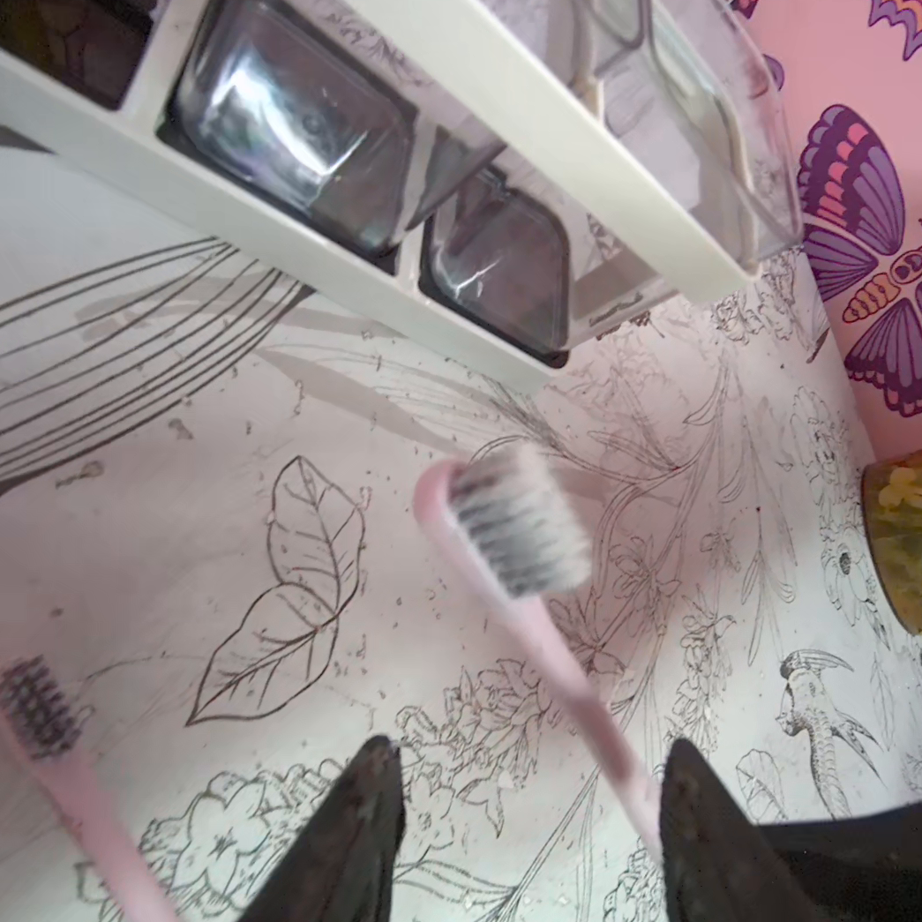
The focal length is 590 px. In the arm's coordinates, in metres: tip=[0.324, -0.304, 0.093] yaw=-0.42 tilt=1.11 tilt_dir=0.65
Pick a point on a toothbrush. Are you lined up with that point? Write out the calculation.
Toothbrush: at (25, 693)
Spot straight below the gripper: (316, 757)
Offset right in the picture ≈ -0.060 m
Offset up in the picture ≈ 0.012 m
Picture right, in the arm's axes = (cos(yaw), sin(yaw)) = (cos(-0.42), sin(-0.42)) = (0.913, -0.408)
Picture up, in the arm's axes = (-sin(yaw), cos(yaw)) = (0.408, 0.913)
Move = offset right × picture right + offset up × picture up = -0.060 × (0.913, -0.408) + 0.012 × (0.408, 0.913) = (-0.050, 0.035) m
Target = tip + move = (0.324, -0.304) + (-0.050, 0.035) = (0.274, -0.269) m
Distance to move = √((-0.050)² + 0.035²) = 0.061 m
Lined up (within 0.02 m)? 0.061 ≥ 0.02, so no
